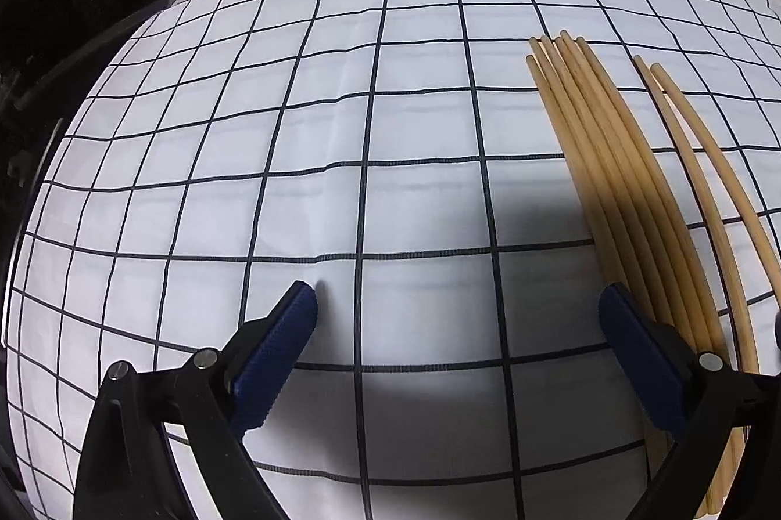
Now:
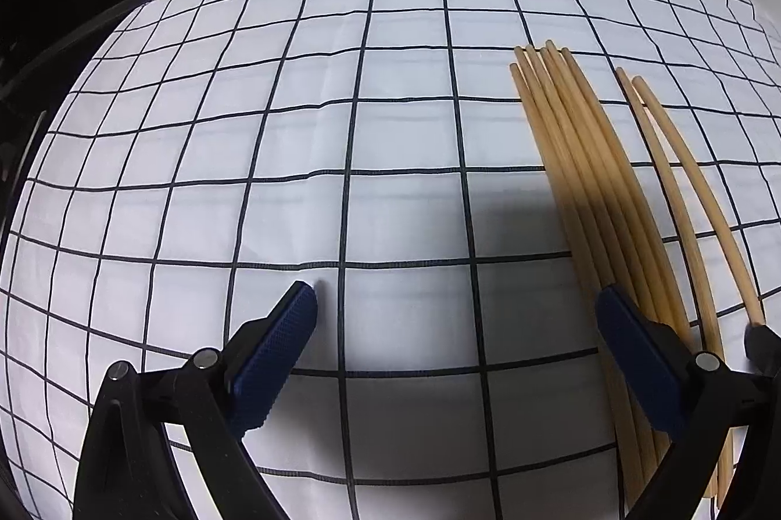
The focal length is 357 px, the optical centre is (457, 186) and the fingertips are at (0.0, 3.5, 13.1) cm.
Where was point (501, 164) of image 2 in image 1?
[519, 152]
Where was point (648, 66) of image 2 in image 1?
[666, 54]
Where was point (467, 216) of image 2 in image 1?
[487, 204]
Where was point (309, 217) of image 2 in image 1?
[326, 208]
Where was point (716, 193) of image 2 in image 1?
[741, 178]
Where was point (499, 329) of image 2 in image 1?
[522, 320]
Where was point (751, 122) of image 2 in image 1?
[771, 107]
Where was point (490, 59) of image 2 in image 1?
[506, 50]
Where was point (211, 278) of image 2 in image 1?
[226, 273]
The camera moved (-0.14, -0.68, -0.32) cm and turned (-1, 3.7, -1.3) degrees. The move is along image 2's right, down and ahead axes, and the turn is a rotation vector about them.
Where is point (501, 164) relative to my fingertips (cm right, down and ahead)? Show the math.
Same point in image 1: (519, 152)
Lens distortion: small
Corrected for the turn = (519, 152) rotated by (1, -3.7, 1.3) degrees = (496, 147)
Disparity in y = 147 - 164 = -17 px
Pixels from centre = 147 - 186 = -39 px
Depth = (focal length × move down - pixels from centre × move ahead) / disparity = (357 × (-0.68) - (-39) × (-0.32)) / (-17) = (-242.76 - 12.48) / (-17) = -255.24 / (-17) = 15.0 cm
Right of the camera = (x - centre x) × depth / focal length = (501 - 457) × 15.0 / 357 = 1.8 cm
Down from the camera = (y - centre y) × depth / focal length = (164 - 186) × 15.0 / 357 = -0.9 cm
From the fingertips = (right, down, depth) - fingertips = (1.8, -0.9, 15.0) - (0.0, 3.5, 13.1) = (1.8, -4.4, 1.9) cm
Between the fingers? no
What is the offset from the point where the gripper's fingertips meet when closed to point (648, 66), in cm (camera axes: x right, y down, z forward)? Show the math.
Same point in image 1: (666, 54)
Lens distortion: too large to triangulate
Depth by eye ≈ 19.2 cm
Right of the camera ≈ 12.0 cm
Down from the camera ≈ -7.5 cm
From the fingertips = (right, down, depth) - fingertips = (12.0, -7.5, 19.2) - (0.0, 3.5, 13.1) = (12.0, -11.0, 6.1) cm
Between the fingers? no
